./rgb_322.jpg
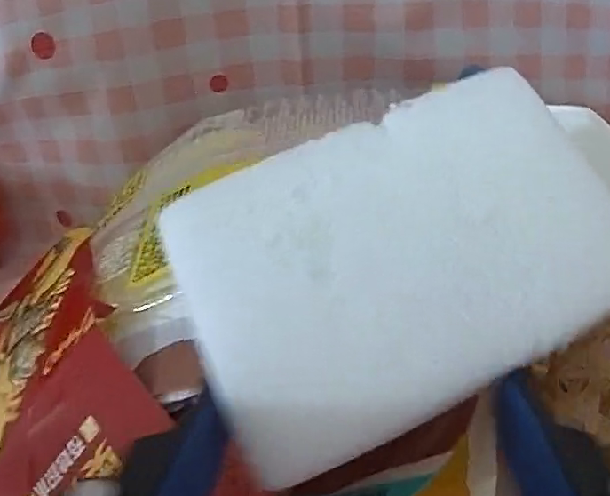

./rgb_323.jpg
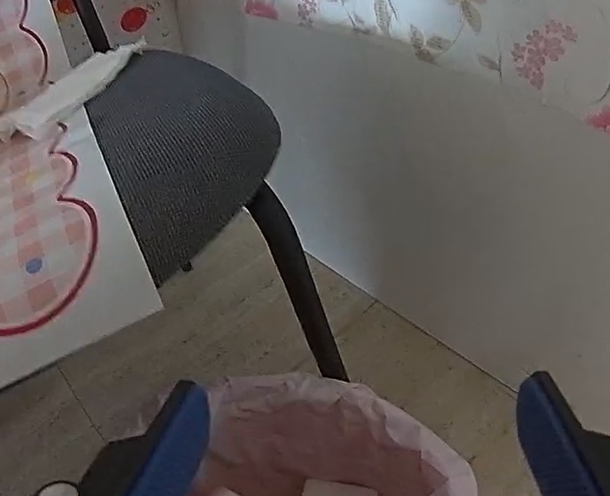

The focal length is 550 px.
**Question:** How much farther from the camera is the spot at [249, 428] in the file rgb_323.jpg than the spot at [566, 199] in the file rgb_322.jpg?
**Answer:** 333 millimetres

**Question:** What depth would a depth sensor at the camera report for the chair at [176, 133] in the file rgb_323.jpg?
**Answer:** Roughly 329 millimetres

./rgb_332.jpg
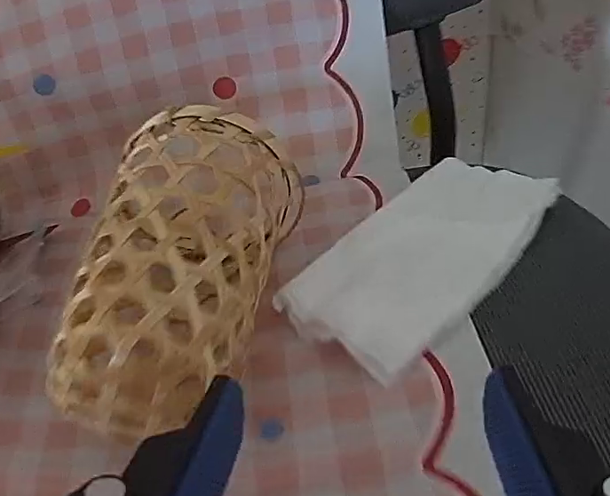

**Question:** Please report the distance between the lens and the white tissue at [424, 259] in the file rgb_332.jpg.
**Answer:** Roughly 263 millimetres

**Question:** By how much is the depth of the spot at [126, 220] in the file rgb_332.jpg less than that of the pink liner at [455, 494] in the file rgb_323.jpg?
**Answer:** 126 millimetres

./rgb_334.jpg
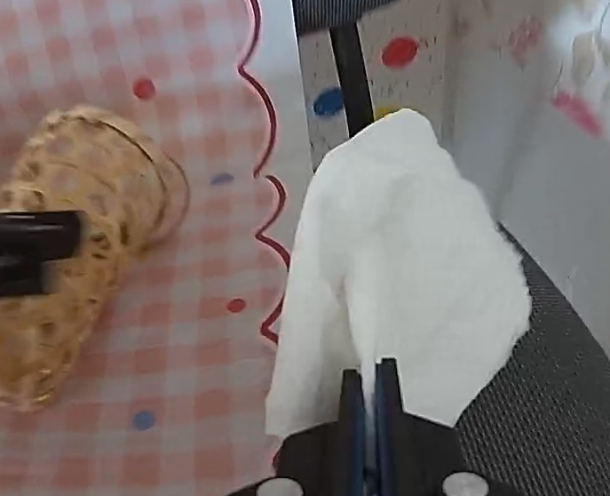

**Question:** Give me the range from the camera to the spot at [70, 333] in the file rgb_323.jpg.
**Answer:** Roughly 253 millimetres

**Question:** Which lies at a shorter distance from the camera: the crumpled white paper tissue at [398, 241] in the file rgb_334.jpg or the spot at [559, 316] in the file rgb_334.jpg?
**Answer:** The crumpled white paper tissue at [398, 241] in the file rgb_334.jpg

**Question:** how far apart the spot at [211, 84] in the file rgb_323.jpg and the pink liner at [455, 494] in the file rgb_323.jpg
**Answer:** Roughly 328 millimetres

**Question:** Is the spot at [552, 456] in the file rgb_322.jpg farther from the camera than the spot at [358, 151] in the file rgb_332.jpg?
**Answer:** No

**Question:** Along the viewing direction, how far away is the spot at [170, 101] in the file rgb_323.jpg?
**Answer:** Roughly 366 millimetres

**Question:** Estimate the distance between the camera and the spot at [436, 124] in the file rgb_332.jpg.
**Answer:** Roughly 365 millimetres

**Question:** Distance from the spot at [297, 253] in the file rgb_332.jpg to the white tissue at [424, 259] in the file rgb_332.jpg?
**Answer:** Roughly 67 millimetres

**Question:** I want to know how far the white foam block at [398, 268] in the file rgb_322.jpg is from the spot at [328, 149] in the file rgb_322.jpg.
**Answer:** Roughly 32 millimetres

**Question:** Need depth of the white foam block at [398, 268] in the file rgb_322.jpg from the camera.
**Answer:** Roughly 109 millimetres

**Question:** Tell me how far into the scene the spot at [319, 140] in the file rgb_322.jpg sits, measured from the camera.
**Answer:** Roughly 123 millimetres

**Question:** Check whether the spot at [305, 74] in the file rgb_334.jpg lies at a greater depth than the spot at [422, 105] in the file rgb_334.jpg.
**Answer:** No

